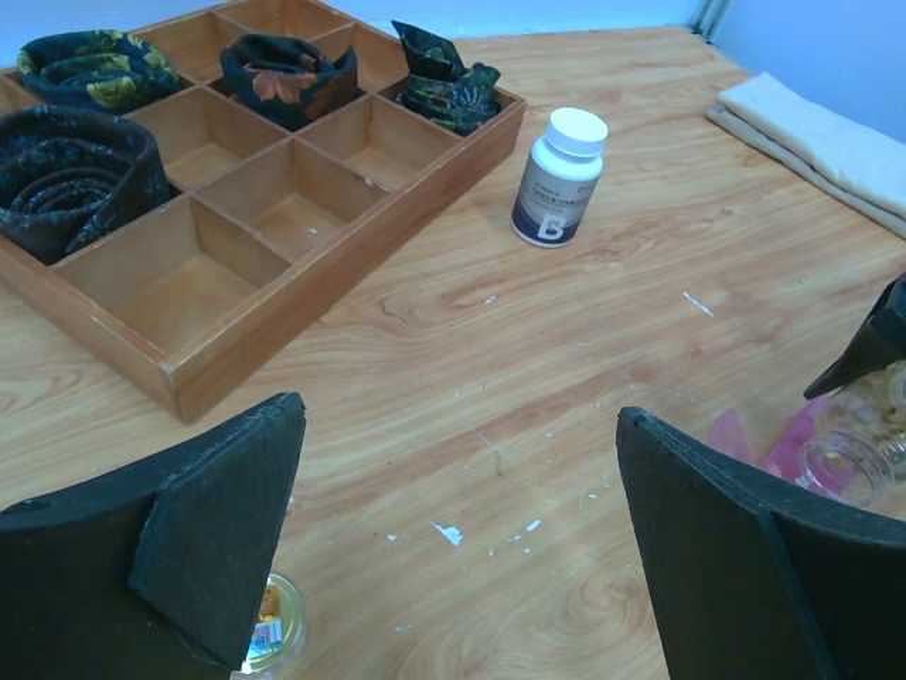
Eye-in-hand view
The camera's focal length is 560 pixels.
Set the gripper width for the white-capped bottle @ x=564, y=166: how wide is it, in inches? A rough figure will do. Say it as you would aloud.

Two inches

Length of the white-capped bottle @ x=564, y=166, in inches? A rough figure will do. Say it as you would aloud.

Four inches

